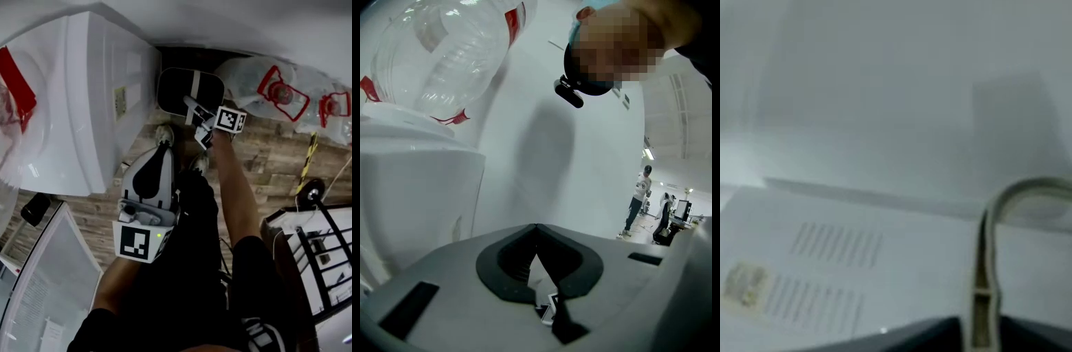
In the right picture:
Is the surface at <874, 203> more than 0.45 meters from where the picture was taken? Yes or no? No.
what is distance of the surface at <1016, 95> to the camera 18.4 centimeters.
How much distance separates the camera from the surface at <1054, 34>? 13.7 centimeters.
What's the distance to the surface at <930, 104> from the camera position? 22.5 centimeters.
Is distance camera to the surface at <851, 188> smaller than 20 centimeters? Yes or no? No.
